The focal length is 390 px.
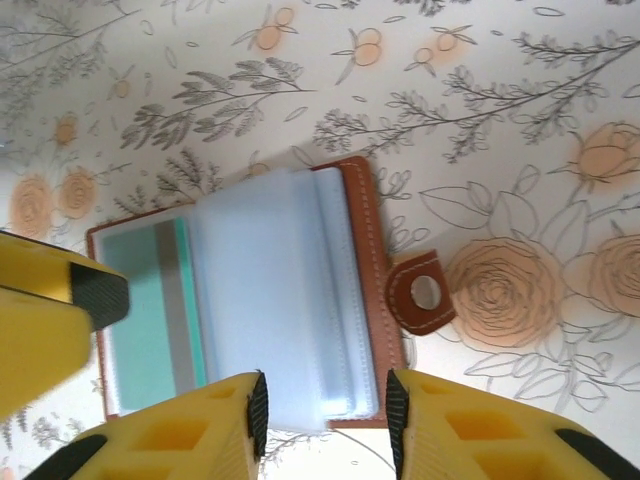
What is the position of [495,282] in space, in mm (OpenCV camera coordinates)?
(60, 15, 136)

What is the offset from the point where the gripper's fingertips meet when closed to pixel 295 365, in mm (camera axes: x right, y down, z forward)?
(-12, 15, 64)

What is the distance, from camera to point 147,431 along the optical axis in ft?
0.213

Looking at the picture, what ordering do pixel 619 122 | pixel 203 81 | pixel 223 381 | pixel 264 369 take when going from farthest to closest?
pixel 203 81 > pixel 264 369 > pixel 619 122 > pixel 223 381

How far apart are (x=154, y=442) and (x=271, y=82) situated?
0.148 meters

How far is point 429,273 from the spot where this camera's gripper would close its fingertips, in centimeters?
5.5

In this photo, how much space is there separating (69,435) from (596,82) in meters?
0.298

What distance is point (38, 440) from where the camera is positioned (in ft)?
0.751

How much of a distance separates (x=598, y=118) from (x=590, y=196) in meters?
0.025

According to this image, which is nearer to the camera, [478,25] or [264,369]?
[478,25]

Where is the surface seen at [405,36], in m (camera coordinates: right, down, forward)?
(0.032, -0.078, 0.149)

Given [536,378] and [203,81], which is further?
[203,81]

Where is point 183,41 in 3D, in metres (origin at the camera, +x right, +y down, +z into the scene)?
(-0.069, -0.097, 0.190)

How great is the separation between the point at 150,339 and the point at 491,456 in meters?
0.166

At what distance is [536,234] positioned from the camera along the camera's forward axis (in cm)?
13.1

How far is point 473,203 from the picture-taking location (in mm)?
139

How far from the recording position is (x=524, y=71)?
0.133m

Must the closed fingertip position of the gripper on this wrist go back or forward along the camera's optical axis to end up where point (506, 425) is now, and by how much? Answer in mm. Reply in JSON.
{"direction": "back", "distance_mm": 27}

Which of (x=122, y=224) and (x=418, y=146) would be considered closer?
(x=418, y=146)

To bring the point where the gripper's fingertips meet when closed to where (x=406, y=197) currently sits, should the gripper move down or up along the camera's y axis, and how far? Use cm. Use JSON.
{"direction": "up", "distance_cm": 5.2}

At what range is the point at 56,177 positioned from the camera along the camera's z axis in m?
0.225

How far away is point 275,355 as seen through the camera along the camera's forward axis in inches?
6.32

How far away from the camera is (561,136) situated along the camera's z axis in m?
0.129

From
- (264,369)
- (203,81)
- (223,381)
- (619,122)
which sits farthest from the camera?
(203,81)

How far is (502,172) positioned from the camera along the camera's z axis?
5.33 inches

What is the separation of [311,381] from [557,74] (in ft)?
0.463

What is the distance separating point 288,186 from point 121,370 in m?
0.125
